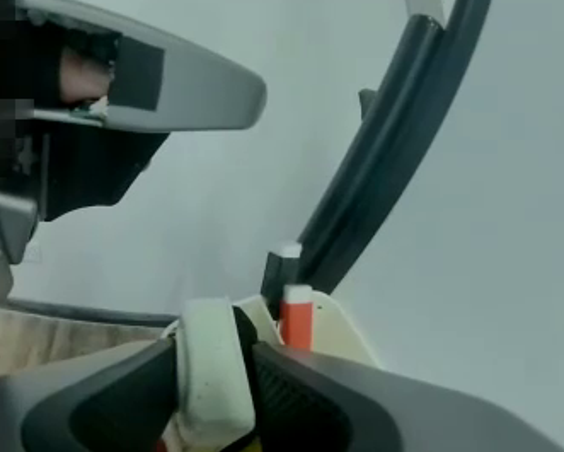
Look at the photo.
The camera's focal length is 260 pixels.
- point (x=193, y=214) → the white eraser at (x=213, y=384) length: 0.736 meters
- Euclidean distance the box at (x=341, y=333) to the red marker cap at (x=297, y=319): 0.043 meters
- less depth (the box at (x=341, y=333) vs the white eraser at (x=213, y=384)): the white eraser
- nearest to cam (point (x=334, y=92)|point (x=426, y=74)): point (x=426, y=74)
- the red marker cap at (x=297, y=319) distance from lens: 0.119 meters
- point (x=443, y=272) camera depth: 0.115 meters
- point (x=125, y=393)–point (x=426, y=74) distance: 0.189 meters
